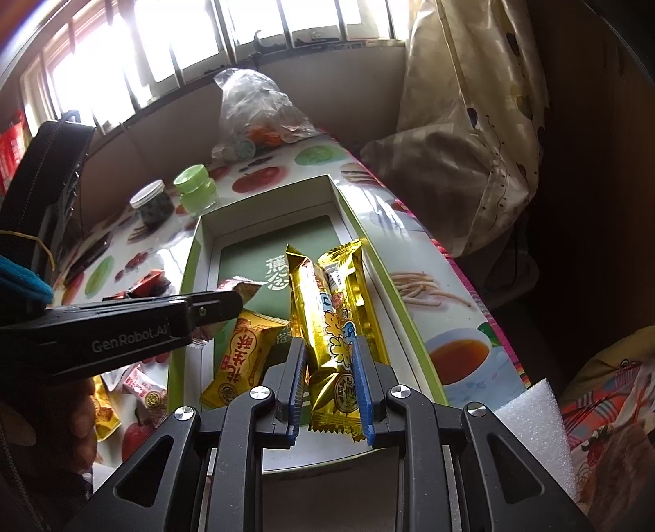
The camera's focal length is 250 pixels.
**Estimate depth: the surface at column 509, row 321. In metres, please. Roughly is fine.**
Maybe 0.58 m.

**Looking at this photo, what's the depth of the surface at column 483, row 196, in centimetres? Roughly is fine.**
Estimated at 42 cm.

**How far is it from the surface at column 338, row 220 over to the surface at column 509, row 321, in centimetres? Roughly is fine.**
It comes to 64 cm.

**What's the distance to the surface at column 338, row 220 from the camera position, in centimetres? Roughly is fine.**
That's 24 cm.

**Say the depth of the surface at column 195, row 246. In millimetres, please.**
It's roughly 218 mm from the lens.

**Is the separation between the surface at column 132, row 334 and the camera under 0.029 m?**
no

